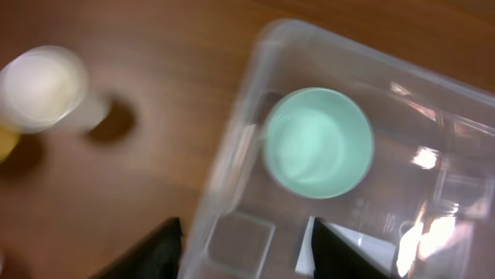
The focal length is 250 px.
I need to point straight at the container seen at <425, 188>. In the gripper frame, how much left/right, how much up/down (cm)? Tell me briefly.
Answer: The gripper should go 24.2 centimeters right and 13.6 centimeters down.
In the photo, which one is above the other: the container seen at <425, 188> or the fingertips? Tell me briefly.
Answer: The container seen at <425, 188> appears above the fingertips in the photo.
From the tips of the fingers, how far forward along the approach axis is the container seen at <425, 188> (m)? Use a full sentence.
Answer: The approach depth from the fingertips to the container seen at <425, 188> is about 0.204 meters.
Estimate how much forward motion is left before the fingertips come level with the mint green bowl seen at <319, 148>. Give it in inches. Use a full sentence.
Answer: The along-axis distance from the fingertips to the mint green bowl seen at <319, 148> works out to 8.0 inches.
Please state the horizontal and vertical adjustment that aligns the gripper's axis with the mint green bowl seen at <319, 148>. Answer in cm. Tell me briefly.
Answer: The gripper should go 8.9 centimeters right and 7.4 centimeters down.
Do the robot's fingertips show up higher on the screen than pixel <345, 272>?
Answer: Yes.
